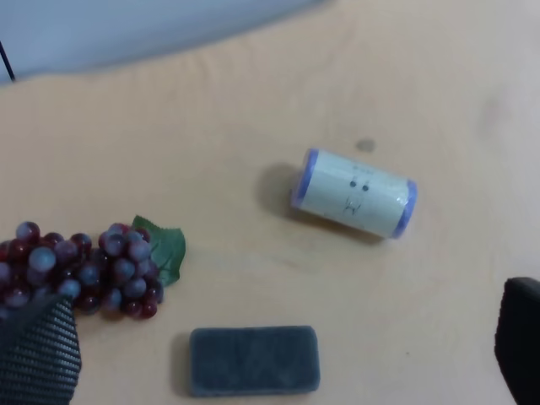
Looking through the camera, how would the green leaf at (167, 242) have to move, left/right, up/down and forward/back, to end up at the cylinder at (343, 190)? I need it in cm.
right 16.6, up 4.9 and forward 1.7

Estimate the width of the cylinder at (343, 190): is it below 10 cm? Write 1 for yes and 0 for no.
1

